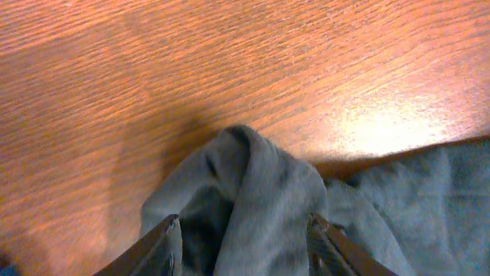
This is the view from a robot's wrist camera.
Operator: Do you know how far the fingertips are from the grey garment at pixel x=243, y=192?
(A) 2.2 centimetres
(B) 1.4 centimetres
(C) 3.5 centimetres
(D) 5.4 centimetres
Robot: (C) 3.5 centimetres
